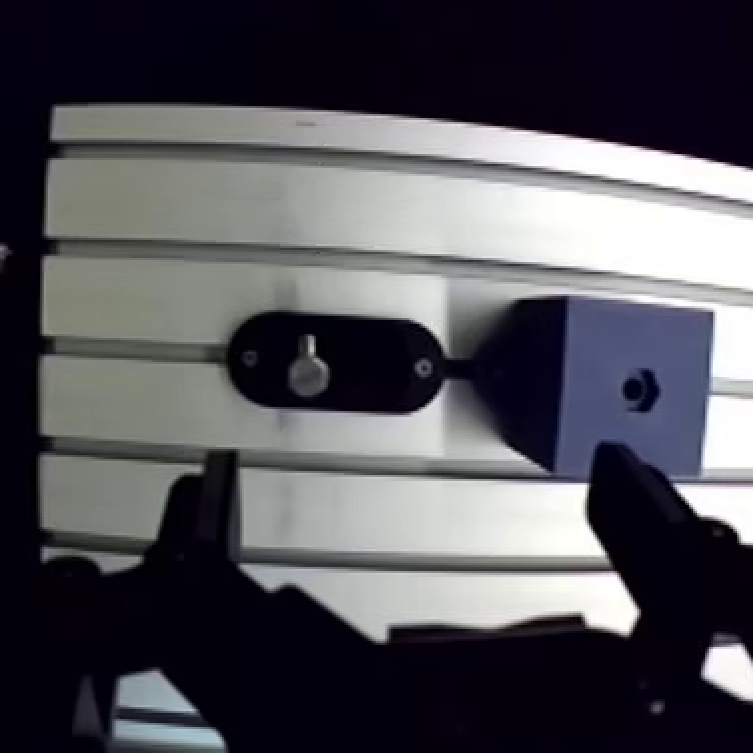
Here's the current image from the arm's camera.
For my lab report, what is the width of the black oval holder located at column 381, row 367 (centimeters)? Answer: Approximately 4.4 cm.
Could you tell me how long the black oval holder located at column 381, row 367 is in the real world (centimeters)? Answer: Approximately 10.8 cm.
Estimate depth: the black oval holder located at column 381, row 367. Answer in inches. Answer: Approximately 14.2 in.
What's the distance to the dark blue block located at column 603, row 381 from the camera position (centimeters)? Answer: Approximately 30.3 cm.
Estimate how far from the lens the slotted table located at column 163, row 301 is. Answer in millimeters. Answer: Approximately 371 mm.
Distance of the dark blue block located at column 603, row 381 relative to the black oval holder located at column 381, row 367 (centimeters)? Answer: Approximately 10.6 cm.
